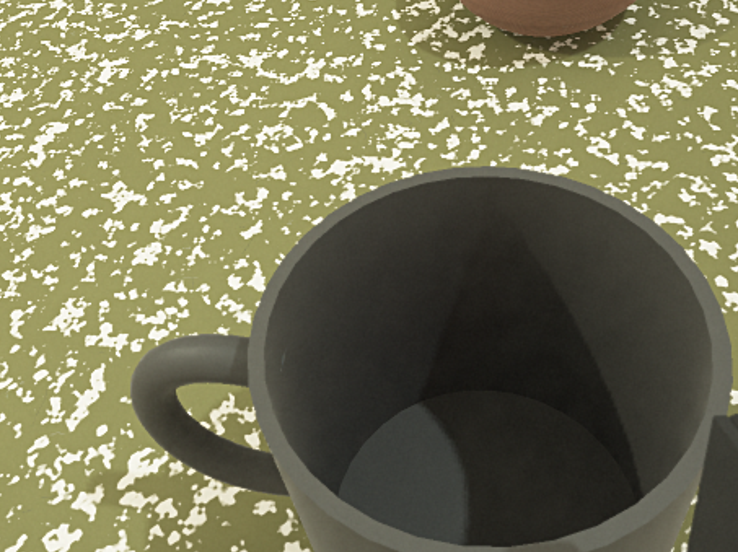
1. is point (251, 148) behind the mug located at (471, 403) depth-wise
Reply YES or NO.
YES
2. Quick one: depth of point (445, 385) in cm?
Its depth is about 23.4 centimetres.
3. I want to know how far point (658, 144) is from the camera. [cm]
I'd say 29.5 centimetres.
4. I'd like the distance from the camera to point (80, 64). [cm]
I'd estimate 36.8 centimetres.
